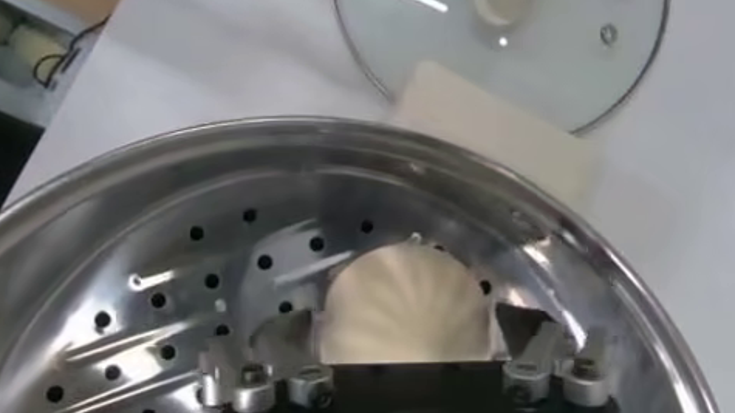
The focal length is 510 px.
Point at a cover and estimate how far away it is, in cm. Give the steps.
Pixel: (495, 6)
Endpoints: (342, 23), (664, 23)
Span in pixels = 664 − 342 = 322 px
Actual span ≈ 27.5 cm
Distance = focal length × actual span / span in pixels = 510 × 27.5 / 322 = 43.6 cm
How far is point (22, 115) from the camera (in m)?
0.84
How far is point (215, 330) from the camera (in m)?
0.23
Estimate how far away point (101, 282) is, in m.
0.22
